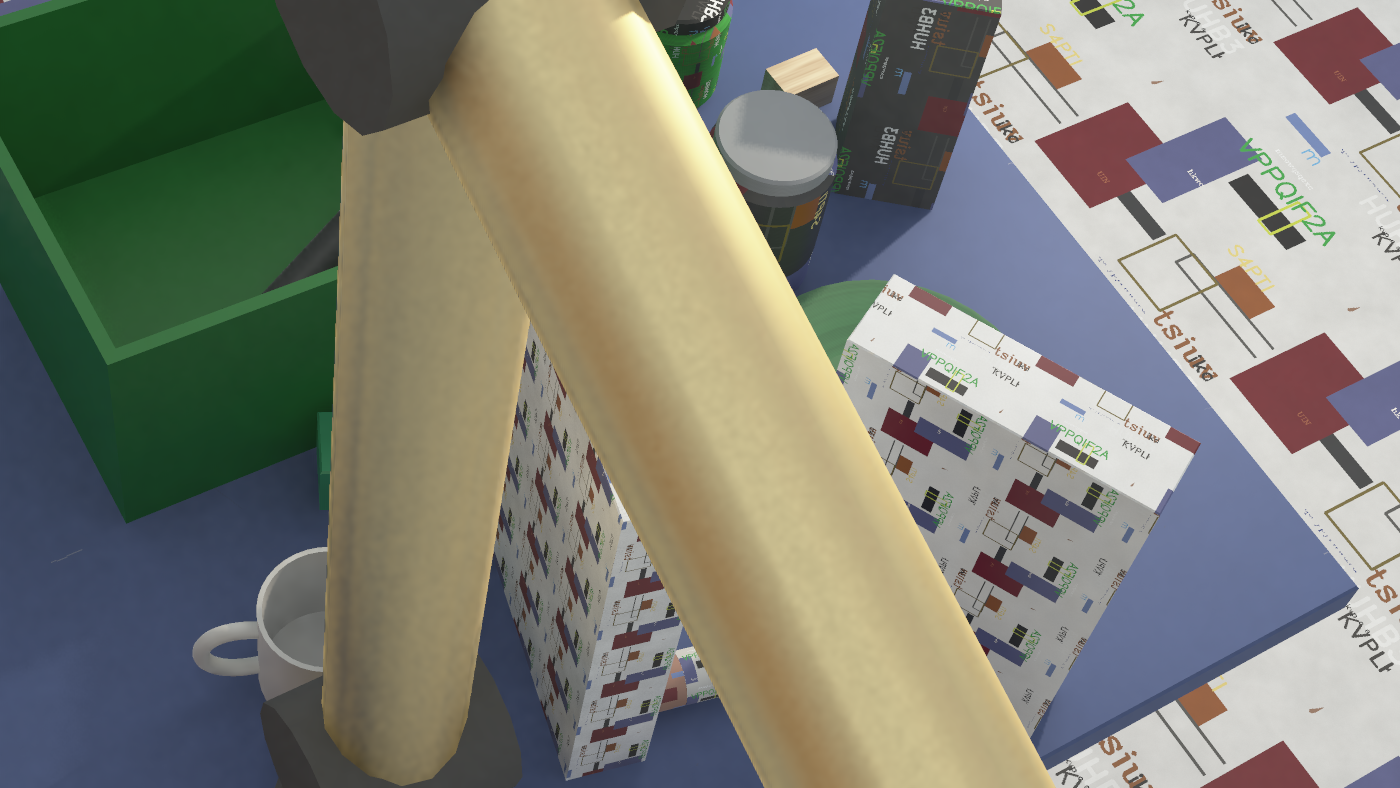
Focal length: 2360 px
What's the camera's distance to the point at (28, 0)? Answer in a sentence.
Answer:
Looking through the camera, the point at (28, 0) is about 2.51 metres away.
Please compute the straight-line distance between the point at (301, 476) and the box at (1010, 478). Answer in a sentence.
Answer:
Measured point to point, the point at (301, 476) and the box at (1010, 478) are 0.47 metres apart.
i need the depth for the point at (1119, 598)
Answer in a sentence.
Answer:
The distance between the camera and the point at (1119, 598) comes out to 1.50 metres.
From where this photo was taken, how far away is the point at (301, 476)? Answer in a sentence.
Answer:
The depth of the point at (301, 476) is 1.46 metres.
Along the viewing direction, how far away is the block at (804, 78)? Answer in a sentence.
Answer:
The range from the camera to the block at (804, 78) is 1.67 metres.
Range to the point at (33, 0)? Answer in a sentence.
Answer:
The z-distance from the camera to the point at (33, 0) is 2.51 metres.
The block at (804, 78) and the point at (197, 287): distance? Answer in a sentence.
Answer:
The distance from the block at (804, 78) to the point at (197, 287) is 0.45 metres.
